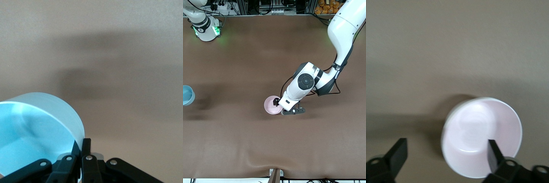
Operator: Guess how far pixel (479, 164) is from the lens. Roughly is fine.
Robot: 217 mm
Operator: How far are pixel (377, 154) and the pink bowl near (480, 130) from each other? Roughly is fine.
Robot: 162 mm
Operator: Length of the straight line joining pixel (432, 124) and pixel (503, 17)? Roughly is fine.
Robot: 202 mm
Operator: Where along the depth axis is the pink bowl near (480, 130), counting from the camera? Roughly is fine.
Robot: 233 mm
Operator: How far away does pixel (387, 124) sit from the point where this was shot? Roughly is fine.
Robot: 216 mm
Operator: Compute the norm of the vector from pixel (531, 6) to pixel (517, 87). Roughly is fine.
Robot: 134 mm
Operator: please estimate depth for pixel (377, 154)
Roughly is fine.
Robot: 219 mm
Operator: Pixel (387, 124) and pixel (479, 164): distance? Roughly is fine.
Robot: 149 mm
